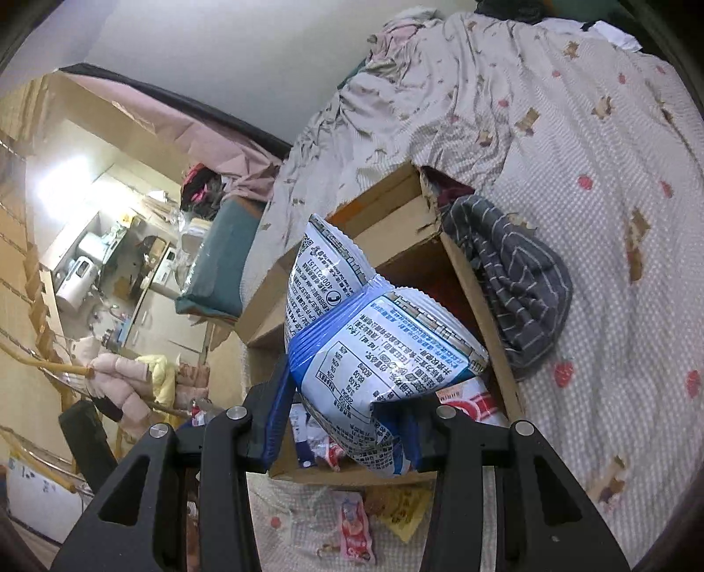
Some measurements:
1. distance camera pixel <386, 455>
Close to 0.094 m.
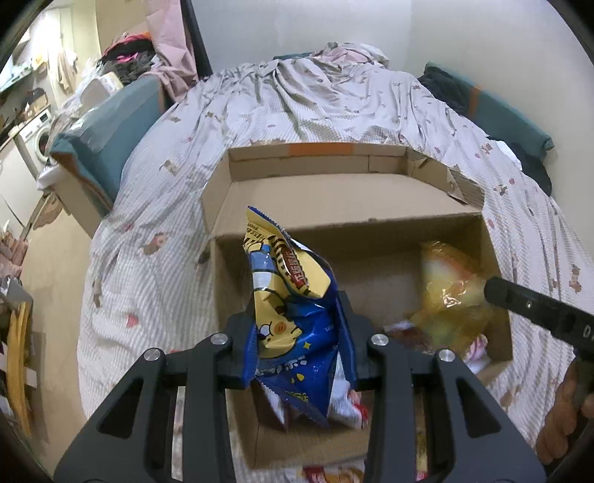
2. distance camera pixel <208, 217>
Close to 0.161 m.
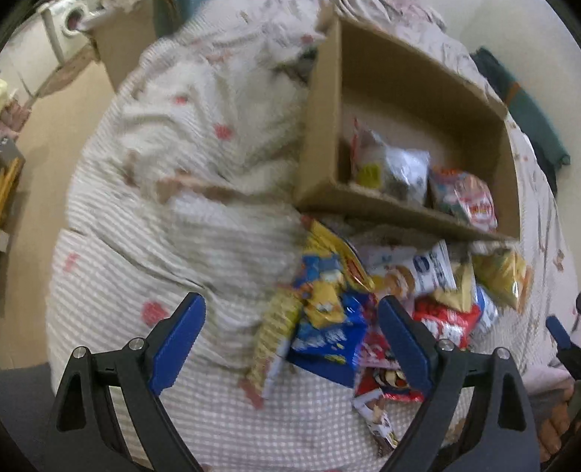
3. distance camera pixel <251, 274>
Close to 0.174 m.
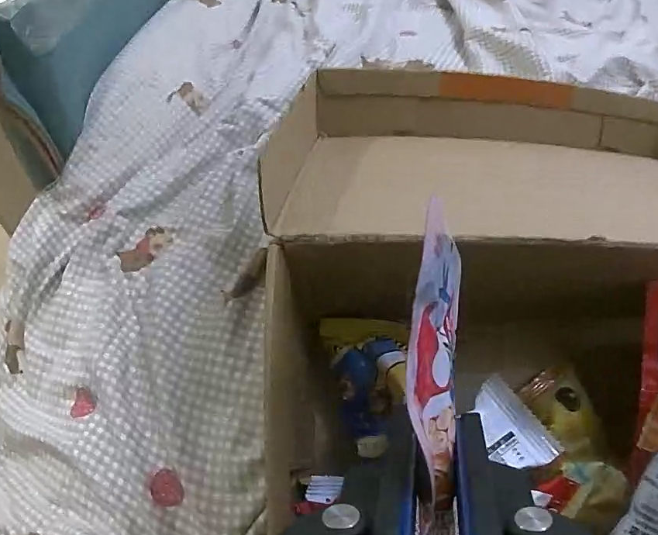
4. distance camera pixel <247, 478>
Close to 0.237 m.
